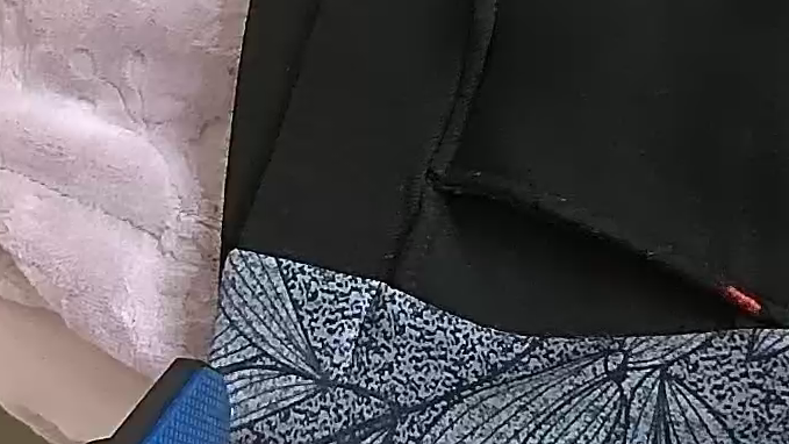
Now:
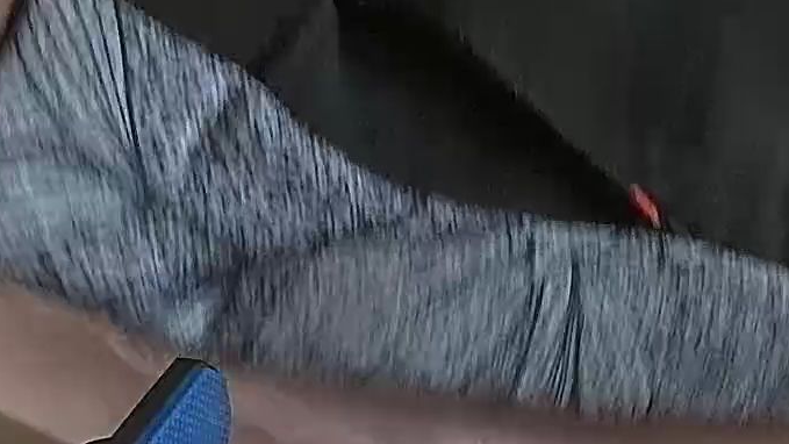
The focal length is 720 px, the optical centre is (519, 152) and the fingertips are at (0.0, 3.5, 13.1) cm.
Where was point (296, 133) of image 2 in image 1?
[427, 311]
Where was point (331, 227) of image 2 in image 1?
[464, 376]
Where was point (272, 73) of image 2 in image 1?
[400, 275]
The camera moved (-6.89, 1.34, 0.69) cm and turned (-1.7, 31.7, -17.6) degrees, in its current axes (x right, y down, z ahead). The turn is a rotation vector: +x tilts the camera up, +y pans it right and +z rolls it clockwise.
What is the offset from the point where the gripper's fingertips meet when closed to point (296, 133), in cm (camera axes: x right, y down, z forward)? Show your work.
In image 1: (427, 311)
Lens distortion: small
With the camera's turn undone = (427, 311) rotated by (1.7, -31.7, 17.6) degrees = (-115, 213)
Shift in x = -115 - 296 = -411 px
Pixels from centre = -115 - 519 = -634 px
Depth = (focal length * move right - pixels from centre * move ahead) / shift = (720 * (-6.89) - (-634) * 0.69) / (-411) = (-4960.8 - (-437.46)) / (-411) = -4523.34 / (-411) = 11.0 cm
Right of the camera = (x - centre x) * depth / focal length = (296 - 519) * 11.0 / 720 = -3.4 cm
Down from the camera = (y - centre y) * depth / focal length = (133 - 152) * 11.0 / 720 = -0.3 cm
Offset = (right, down, depth) - fingertips = (-3.4, -0.3, 11.0) - (0.0, 3.5, 13.1) = (-3.4, -3.8, -2.1) cm
Between the fingers? no
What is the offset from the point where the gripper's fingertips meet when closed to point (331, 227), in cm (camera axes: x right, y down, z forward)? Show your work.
In image 1: (464, 376)
Lens distortion: small
With the camera's turn undone = (464, 376) rotated by (1.7, -31.7, 17.6) degrees = (-84, 302)
Shift in x = -84 - 331 = -415 px
Pixels from centre = -84 - 519 = -603 px
Depth = (focal length * move right - pixels from centre * move ahead) / shift = (720 * (-6.89) - (-603) * 0.69) / (-415) = (-4960.8 - (-416.07)) / (-415) = -4544.73 / (-415) = 11.0 cm
Right of the camera = (x - centre x) * depth / focal length = (331 - 519) * 11.0 / 720 = -2.9 cm
Down from the camera = (y - centre y) * depth / focal length = (227 - 152) * 11.0 / 720 = 1.1 cm
Offset = (right, down, depth) - fingertips = (-2.9, 1.1, 11.0) - (0.0, 3.5, 13.1) = (-2.9, -2.4, -2.1) cm
Between the fingers? no
